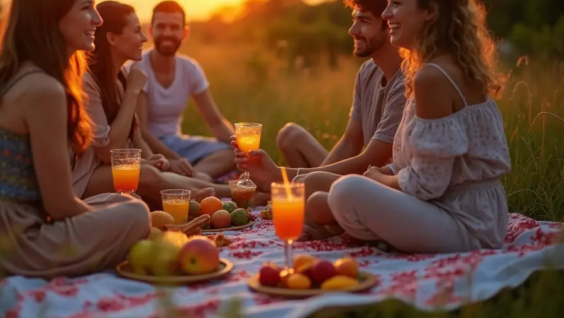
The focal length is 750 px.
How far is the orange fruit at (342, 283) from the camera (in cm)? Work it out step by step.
Opposite edges: (321, 283), (358, 282)
Physical span ≈ 17.6 cm
Span in pixels = √((358 - 321)² + (283 - 282)²) = 37 px
Depth = focal length · physical span / span in pixels = 750 · 17.6 / 37 = 356.8 cm
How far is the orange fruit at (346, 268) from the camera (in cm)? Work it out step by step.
Opposite edges: (333, 266), (358, 266)
Physical span ≈ 12.0 cm
Span in pixels = 358 - 333 = 25 px
Depth = focal length · physical span / span in pixels = 750 · 12.0 / 25 = 360.0 cm
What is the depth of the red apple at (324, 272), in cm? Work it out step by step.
Opposite edges: (310, 277), (332, 263)
Physical span ≈ 12.7 cm
Span in pixels = √((332 - 310)² + (277 - 263)²) = 26 px
Depth = focal length · physical span / span in pixels = 750 · 12.7 / 26 = 366.3 cm
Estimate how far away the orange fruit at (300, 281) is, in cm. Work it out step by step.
Opposite edges: (286, 279), (311, 282)
Physical span ≈ 12.2 cm
Span in pixels = √((311 - 286)² + (282 - 279)²) = 25 px
Depth = focal length · physical span / span in pixels = 750 · 12.2 / 25 = 366.0 cm
